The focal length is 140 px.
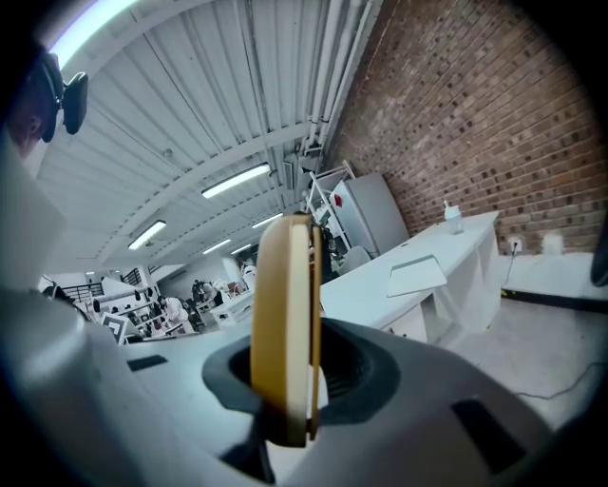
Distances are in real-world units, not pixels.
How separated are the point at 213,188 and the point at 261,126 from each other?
1309mm

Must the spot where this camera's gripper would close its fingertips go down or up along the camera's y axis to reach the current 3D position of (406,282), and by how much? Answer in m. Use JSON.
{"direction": "down", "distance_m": 0.106}

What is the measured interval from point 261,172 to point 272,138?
0.624 metres

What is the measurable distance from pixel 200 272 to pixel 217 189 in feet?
10.901

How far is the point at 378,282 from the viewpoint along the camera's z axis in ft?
2.183

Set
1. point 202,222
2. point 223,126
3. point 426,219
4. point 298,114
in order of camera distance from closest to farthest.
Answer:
point 426,219 < point 223,126 < point 298,114 < point 202,222

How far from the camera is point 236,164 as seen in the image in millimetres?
2395

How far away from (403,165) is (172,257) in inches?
251.82

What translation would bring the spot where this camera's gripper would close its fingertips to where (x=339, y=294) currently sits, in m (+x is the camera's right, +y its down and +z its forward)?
(0.203, 0.223, 0.649)

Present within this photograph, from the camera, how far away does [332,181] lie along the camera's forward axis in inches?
90.87

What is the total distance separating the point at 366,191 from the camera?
59.97 inches

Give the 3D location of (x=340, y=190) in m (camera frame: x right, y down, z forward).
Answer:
(0.433, -0.636, 1.617)

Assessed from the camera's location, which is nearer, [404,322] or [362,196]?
[404,322]

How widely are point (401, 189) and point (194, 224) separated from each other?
4.889 metres

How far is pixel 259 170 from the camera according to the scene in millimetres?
2317

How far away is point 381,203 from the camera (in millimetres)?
1534

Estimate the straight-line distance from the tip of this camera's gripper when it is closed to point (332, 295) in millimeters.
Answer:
742

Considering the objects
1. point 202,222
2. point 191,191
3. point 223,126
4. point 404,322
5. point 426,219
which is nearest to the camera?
point 404,322

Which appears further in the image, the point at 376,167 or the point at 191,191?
the point at 191,191

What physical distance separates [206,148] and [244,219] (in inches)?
110.99

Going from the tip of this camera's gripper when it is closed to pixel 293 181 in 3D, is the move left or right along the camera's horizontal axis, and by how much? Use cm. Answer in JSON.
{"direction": "left", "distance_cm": 27.8}

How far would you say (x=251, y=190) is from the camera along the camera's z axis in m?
3.611

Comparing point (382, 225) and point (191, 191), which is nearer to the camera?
point (382, 225)

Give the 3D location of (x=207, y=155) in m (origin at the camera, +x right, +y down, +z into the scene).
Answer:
(-1.566, -1.445, 1.858)

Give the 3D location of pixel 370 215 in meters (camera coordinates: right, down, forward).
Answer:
(0.748, -0.323, 1.504)

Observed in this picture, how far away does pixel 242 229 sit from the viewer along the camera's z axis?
4501 millimetres

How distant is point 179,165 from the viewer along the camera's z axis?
1680 mm
